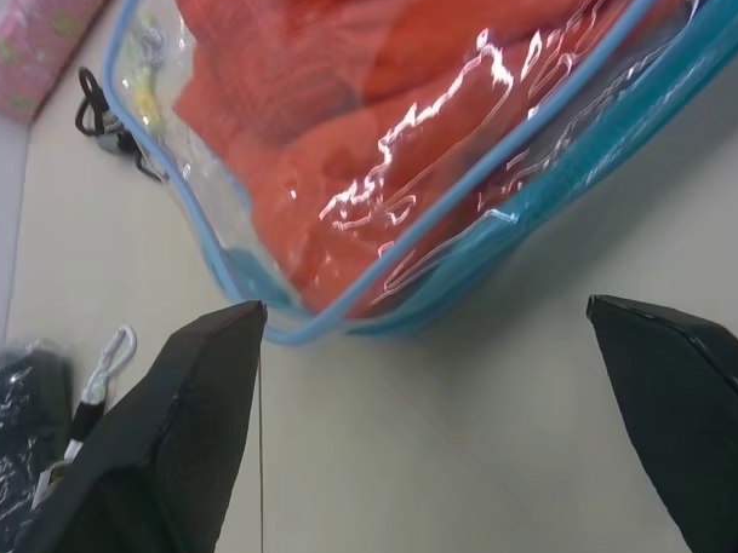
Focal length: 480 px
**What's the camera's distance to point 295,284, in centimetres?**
14.2 centimetres

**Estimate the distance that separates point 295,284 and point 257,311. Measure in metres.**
0.044 metres

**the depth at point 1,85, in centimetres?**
56.3 centimetres

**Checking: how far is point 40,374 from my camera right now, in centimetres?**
35.4 centimetres

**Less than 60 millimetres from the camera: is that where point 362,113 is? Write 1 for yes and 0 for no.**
0

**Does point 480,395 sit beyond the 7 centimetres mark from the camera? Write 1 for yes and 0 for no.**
1

